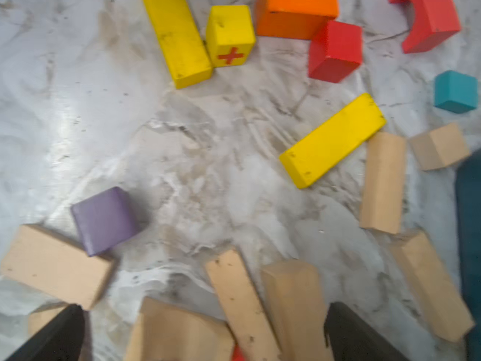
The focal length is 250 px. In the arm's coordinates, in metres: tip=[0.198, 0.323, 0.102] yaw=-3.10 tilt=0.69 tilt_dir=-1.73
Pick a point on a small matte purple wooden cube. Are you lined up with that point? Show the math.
Small matte purple wooden cube: pixel (104, 217)
Spot straight below the gripper: (188, 278)
Offset right in the image ≈ -0.053 m
Offset up in the image ≈ 0.038 m
Image right, in the arm's axes = (cos(yaw), sin(yaw)) = (cos(-3.10), sin(-3.10)) = (-0.999, -0.042)
Image up, in the arm's axes = (-sin(yaw), cos(yaw)) = (0.042, -0.999)
Move = offset right · image right + offset up · image up = -0.053 · (-0.999, -0.042) + 0.038 · (0.042, -0.999) = (0.055, -0.036) m
New position = tip + move = (0.198, 0.323) + (0.055, -0.036) = (0.253, 0.287) m
Length of the move = √(0.055² + (-0.036)²) = 0.066 m
Lined up (within 0.02 m)? 0.066 ≥ 0.02, so no
